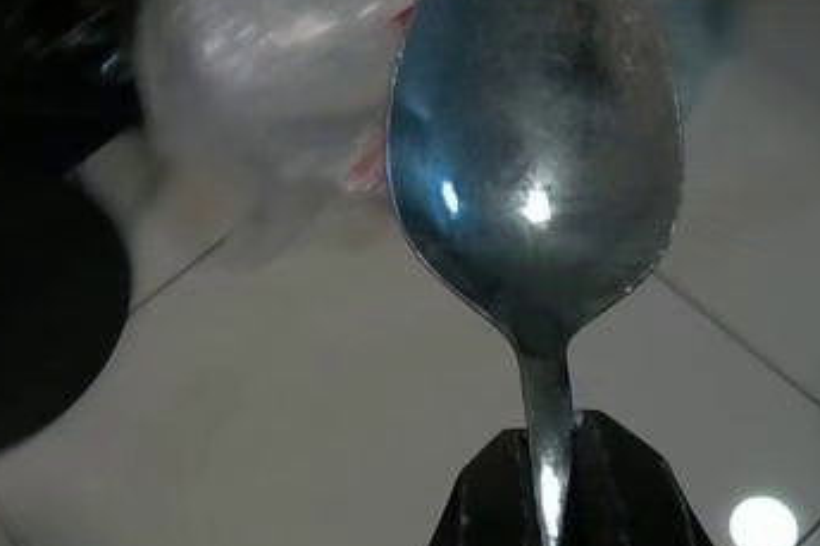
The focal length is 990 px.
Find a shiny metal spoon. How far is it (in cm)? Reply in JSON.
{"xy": [535, 120], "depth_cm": 11.4}
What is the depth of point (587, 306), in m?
0.116
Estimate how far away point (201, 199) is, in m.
0.936
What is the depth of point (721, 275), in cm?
86.5
